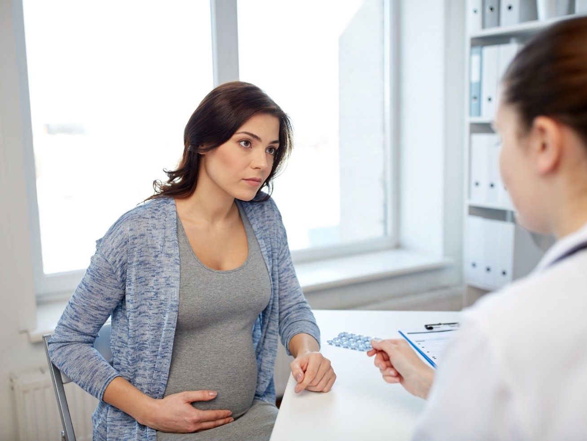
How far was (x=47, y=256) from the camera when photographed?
2322mm

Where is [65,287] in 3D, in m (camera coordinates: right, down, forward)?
(-0.95, 0.28, 2.33)

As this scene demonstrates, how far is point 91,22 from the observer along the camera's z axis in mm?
2290

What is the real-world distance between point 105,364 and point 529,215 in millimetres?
1077

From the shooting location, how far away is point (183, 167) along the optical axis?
157 centimetres

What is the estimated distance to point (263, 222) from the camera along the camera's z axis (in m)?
1.68

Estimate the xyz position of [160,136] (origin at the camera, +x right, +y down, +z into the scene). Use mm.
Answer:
(-594, -374, 2493)

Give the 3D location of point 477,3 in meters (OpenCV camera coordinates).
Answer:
(0.87, -1.02, 2.62)

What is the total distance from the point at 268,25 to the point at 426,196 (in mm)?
1250

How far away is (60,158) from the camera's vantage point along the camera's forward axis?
2302mm

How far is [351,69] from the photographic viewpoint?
306cm

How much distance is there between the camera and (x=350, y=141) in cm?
311

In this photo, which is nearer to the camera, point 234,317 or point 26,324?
point 234,317

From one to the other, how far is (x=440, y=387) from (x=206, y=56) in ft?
7.34

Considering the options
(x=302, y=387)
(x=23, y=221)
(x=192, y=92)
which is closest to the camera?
(x=302, y=387)

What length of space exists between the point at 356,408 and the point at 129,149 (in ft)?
5.54

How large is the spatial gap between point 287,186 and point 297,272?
1.48 feet

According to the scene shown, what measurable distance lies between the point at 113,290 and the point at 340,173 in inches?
75.0

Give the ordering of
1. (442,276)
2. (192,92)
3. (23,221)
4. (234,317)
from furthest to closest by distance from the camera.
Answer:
(442,276), (192,92), (23,221), (234,317)

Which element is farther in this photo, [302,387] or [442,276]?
[442,276]

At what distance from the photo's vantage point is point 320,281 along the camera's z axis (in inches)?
101

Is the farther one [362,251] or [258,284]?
[362,251]

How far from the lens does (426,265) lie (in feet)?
9.60
